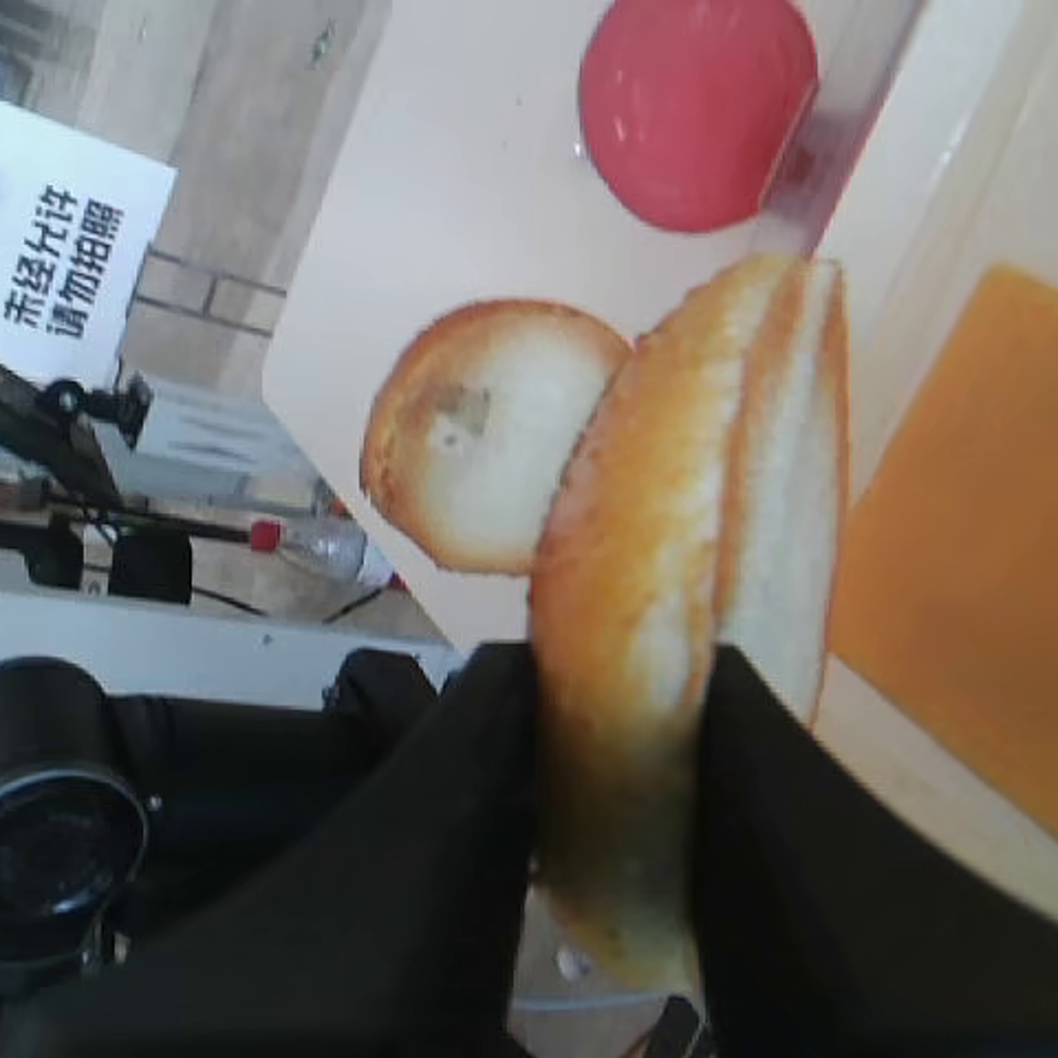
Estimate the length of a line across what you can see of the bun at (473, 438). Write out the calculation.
Real size ≈ 8.4 cm
Edge pixels: (422, 547), (537, 302)
Size in pixels = √((537 - 422)² + (547 - 302)²) = 271 px
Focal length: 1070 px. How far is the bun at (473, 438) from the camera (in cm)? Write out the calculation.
Depth = focal length · real size / size in pixels = 1070 · 8.4 / 271 = 33.2 cm
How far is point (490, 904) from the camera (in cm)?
8.8
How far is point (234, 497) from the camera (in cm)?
143.6
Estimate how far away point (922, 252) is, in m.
0.296
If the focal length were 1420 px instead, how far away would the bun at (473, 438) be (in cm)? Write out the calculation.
Depth = focal length · real size / size in pixels = 1420 · 8.4 / 271 = 44.0 cm
